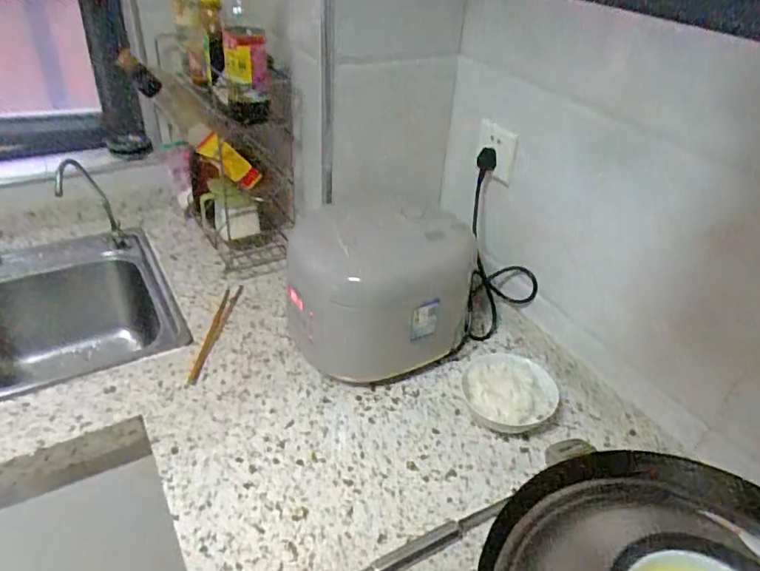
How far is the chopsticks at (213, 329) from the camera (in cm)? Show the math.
Endpoints: (239, 285), (189, 384)
True size ≈ 18.0 cm
Size in the image = √((239 − 189)² + (384 − 285)²) = 111 px
Focal length ≈ 560 px
Distance = focal length × true size / size in the image = 560 × 18.0 / 111 = 90.8 cm
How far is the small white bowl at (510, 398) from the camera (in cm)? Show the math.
Endpoints: (461, 391), (559, 391)
True size ≈ 13.9 cm
Size in the image = 559 − 461 = 98 px
Distance = focal length × true size / size in the image = 560 × 13.9 / 98 = 79.4 cm
